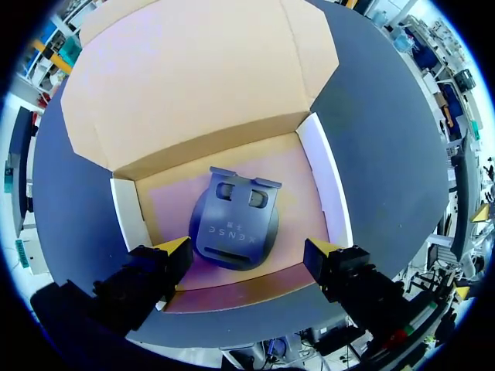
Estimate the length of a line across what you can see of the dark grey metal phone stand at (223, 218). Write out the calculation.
Actual size ≈ 8.1 cm
Edges: (193, 211), (276, 231)
Apparent size = √((276 − 193)² + (231 − 211)²) = 85 px
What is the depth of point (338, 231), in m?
0.129
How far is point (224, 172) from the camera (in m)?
0.128
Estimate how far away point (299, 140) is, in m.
0.158
